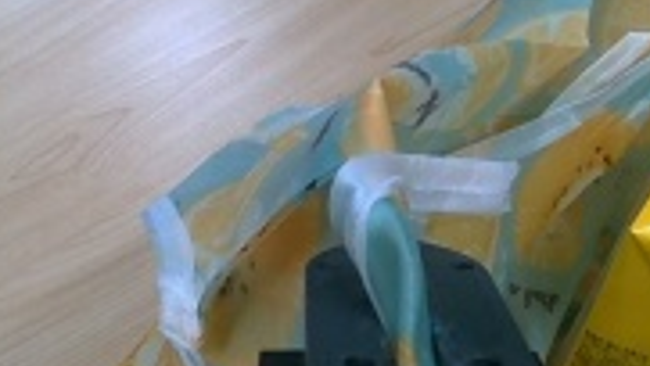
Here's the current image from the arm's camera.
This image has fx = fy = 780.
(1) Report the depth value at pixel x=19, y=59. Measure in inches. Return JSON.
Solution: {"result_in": 15.0}
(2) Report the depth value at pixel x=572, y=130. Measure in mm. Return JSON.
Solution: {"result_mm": 191}
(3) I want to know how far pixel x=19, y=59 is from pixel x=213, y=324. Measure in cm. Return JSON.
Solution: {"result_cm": 29.1}
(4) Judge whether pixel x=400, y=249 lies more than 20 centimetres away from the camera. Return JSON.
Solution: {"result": false}
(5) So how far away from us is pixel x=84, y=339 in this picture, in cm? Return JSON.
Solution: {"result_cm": 27.0}
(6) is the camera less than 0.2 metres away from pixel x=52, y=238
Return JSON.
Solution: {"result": false}
